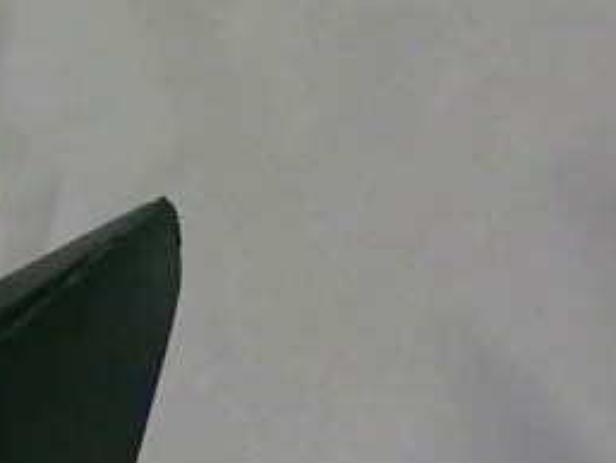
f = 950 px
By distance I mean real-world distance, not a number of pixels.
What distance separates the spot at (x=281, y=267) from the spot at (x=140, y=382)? 133 mm
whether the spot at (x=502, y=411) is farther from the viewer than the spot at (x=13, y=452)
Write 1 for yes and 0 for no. 1
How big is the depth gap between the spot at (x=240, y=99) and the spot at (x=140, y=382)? 132 mm
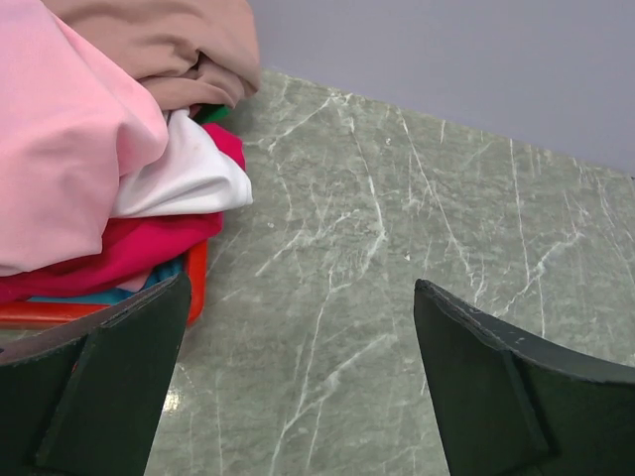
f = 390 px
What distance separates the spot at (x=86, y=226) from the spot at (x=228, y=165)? 106 mm
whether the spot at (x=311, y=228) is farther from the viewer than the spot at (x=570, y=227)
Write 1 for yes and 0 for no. 0
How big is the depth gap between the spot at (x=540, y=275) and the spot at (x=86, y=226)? 318 mm
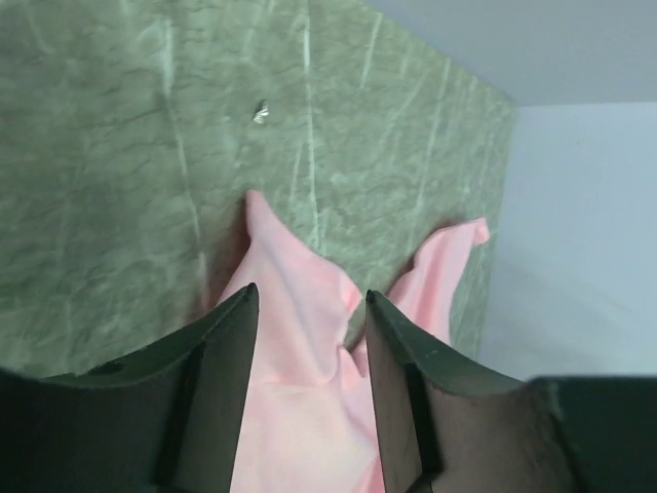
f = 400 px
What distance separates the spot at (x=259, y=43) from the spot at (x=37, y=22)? 107 mm
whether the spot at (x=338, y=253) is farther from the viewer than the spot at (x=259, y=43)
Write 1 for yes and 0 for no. 1
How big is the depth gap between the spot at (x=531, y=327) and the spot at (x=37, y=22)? 608 mm
